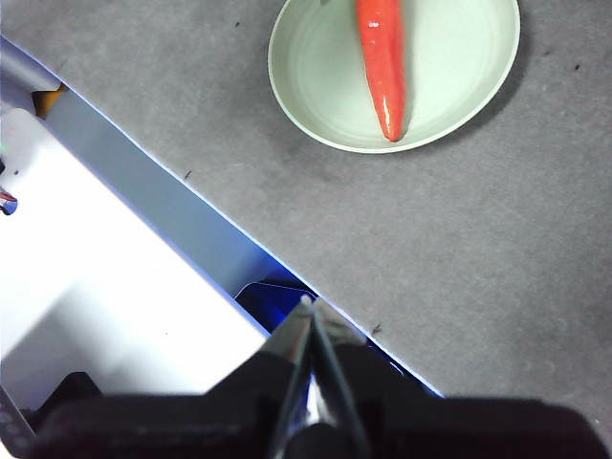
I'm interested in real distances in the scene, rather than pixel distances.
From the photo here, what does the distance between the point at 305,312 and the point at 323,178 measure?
24.7 centimetres

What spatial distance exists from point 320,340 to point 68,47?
0.512 meters

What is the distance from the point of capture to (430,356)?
0.303m

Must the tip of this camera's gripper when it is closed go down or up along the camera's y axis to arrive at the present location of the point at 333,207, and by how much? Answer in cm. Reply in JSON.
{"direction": "up", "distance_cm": 4.3}

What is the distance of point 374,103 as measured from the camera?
34.1cm

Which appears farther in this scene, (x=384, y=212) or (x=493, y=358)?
(x=384, y=212)

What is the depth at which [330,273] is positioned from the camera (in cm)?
33.7

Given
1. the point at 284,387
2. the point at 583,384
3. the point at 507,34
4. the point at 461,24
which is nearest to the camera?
the point at 284,387

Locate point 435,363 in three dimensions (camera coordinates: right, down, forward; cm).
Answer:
(8.5, 9.5, 30.1)

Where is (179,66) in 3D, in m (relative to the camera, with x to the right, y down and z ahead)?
(-0.132, -0.159, 0.426)

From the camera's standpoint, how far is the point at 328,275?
336 millimetres

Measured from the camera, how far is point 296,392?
9.7cm

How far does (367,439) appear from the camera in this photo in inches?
2.67

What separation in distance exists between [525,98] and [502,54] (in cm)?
3.7

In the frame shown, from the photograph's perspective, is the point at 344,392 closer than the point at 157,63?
Yes

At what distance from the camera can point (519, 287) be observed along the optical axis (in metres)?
0.298

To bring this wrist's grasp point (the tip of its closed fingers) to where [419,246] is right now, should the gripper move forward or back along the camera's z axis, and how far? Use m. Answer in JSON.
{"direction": "forward", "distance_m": 0.190}

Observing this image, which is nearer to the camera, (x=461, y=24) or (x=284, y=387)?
(x=284, y=387)

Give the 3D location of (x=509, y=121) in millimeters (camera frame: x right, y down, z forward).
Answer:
(148, -80, 327)

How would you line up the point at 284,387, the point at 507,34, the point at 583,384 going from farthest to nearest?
the point at 507,34, the point at 583,384, the point at 284,387

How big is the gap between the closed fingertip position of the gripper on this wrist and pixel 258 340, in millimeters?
280

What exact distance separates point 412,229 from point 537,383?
5.17 inches

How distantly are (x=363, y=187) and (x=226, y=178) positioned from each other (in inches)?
4.88

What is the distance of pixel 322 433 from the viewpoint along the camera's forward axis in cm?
8.1

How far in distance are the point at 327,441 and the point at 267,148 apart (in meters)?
0.321

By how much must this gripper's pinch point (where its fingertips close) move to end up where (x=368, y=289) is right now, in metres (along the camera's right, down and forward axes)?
(0.042, 0.020, 0.192)

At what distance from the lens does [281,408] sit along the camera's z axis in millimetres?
77
